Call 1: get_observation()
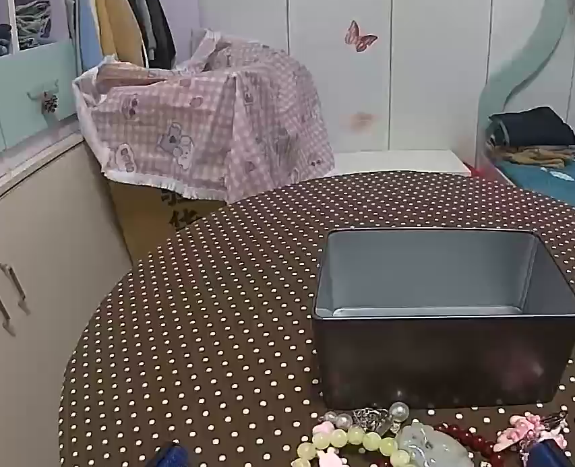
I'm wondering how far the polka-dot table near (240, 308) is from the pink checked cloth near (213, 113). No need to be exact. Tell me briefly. 753 millimeters or so.
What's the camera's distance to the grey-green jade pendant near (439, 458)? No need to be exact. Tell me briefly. 174 millimeters from the camera.
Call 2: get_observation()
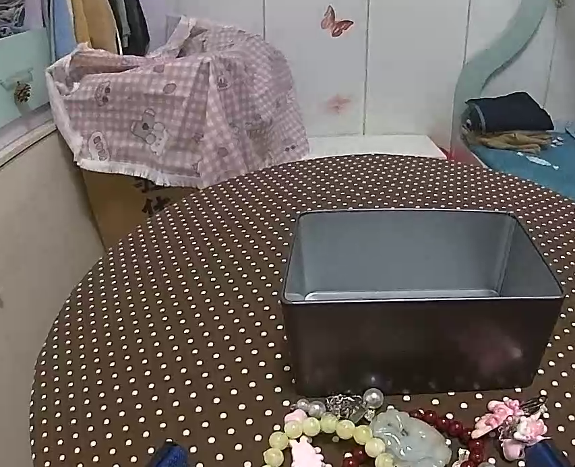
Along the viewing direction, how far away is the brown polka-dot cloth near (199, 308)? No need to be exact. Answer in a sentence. The depth is 312 millimeters.
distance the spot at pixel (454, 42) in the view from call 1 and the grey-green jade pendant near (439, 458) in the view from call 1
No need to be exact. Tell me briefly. Around 1717 millimeters, point to point.
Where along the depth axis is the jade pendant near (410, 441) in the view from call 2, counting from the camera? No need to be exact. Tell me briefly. 177 millimeters.
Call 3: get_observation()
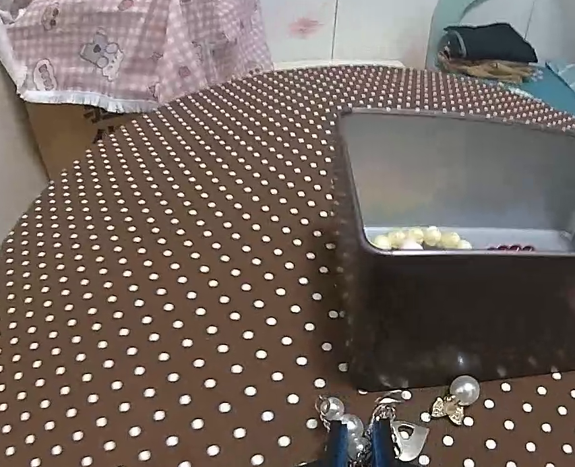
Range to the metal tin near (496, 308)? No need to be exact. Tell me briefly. Around 115 millimeters.
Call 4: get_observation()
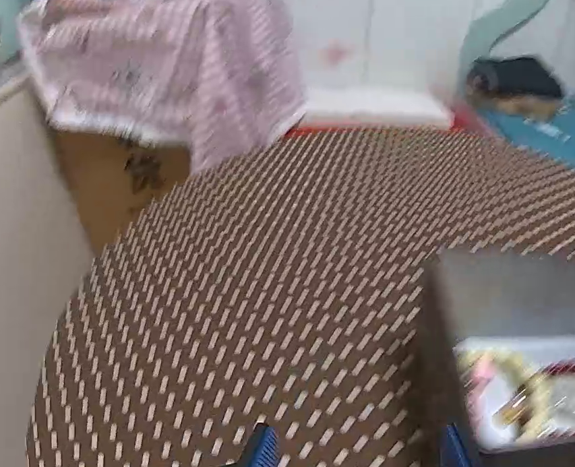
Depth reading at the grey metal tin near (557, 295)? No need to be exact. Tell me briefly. Somewhere near 184 millimeters.
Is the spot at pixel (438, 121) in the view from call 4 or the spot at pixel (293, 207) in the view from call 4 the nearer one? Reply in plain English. The spot at pixel (293, 207) in the view from call 4, it seems.
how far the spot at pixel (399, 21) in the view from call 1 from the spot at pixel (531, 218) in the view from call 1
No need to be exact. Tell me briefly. Close to 1393 millimeters.
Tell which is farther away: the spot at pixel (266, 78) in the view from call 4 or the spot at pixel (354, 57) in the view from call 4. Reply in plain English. The spot at pixel (354, 57) in the view from call 4, I'd say.
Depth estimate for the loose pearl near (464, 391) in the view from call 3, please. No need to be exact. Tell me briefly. Approximately 133 millimeters.
